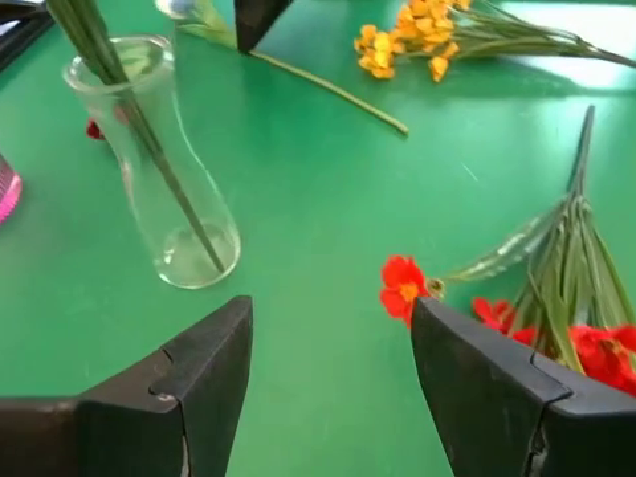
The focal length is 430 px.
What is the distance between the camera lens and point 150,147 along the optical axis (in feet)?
0.649

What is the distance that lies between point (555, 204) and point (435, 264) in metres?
0.102

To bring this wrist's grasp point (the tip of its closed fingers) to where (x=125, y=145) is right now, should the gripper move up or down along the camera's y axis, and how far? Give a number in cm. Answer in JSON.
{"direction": "up", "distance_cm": 6.4}

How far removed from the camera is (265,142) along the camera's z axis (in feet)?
1.184

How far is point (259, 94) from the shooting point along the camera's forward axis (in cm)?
40.2

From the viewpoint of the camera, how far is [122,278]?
0.281 m

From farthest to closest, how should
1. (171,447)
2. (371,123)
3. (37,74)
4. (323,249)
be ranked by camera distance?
(37,74), (371,123), (323,249), (171,447)

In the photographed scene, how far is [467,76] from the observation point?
408mm

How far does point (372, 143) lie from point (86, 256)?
23.5cm

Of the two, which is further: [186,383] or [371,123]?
[371,123]

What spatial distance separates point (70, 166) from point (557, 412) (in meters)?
0.387

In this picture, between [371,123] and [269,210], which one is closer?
[269,210]

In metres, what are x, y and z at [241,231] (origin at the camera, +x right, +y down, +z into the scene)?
(-0.055, -0.005, 0.304)

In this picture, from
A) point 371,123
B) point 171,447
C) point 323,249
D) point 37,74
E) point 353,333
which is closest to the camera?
point 171,447

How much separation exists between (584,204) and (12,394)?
381 millimetres

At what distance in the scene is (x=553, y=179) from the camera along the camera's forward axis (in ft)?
1.074

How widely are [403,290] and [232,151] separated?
203mm

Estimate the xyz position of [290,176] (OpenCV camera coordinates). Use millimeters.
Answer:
(-22, -48, 335)

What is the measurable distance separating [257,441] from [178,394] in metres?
0.181

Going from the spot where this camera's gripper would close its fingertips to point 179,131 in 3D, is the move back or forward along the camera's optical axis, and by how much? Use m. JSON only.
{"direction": "forward", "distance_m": 0.093}

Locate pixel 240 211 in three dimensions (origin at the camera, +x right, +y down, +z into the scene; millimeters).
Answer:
(-58, -20, 315)

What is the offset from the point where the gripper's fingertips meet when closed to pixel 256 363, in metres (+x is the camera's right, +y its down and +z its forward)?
(-0.040, 0.052, 0.135)

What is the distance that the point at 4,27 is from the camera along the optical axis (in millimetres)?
481

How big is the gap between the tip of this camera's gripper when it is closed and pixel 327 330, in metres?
0.151

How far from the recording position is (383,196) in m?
0.320

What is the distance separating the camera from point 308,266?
28.4 cm

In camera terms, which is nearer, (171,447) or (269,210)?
(171,447)
